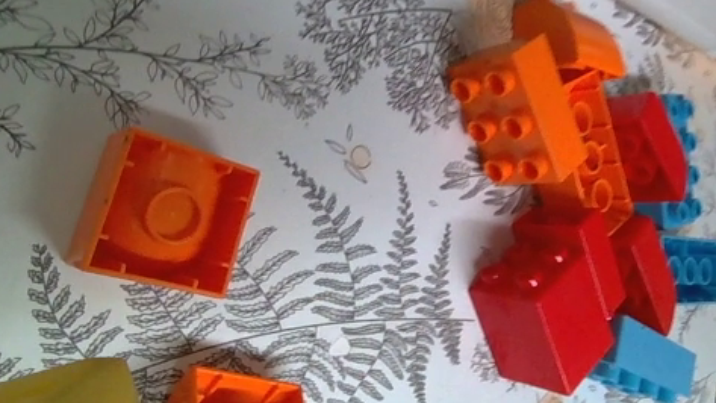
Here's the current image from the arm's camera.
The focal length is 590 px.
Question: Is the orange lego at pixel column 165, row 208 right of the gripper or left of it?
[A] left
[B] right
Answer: A

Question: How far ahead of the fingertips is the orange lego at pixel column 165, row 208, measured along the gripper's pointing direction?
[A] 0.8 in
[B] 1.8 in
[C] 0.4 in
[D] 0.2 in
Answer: B

